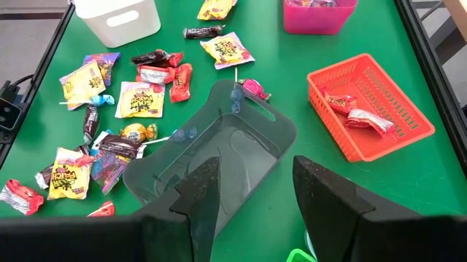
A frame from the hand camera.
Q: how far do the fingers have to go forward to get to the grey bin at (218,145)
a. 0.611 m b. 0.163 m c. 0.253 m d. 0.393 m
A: c. 0.253 m
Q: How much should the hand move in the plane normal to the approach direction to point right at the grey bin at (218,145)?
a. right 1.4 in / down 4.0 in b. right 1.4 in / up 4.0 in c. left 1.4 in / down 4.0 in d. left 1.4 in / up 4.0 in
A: c. left 1.4 in / down 4.0 in
